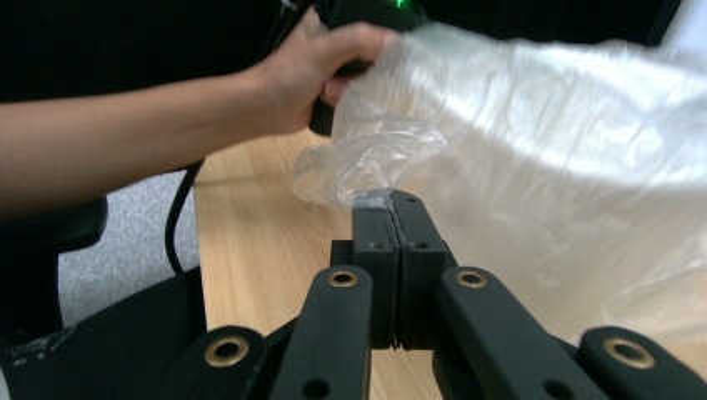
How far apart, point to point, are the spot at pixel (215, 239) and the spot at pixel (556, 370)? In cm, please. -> 29 centimeters.
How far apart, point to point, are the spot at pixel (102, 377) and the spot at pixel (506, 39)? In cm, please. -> 155 centimeters.
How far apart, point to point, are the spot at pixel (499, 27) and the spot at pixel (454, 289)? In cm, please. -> 155 centimeters.
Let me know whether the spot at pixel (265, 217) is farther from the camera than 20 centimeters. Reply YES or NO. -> YES.
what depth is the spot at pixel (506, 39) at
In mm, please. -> 1381 millimeters.
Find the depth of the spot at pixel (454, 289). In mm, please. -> 67 millimeters.
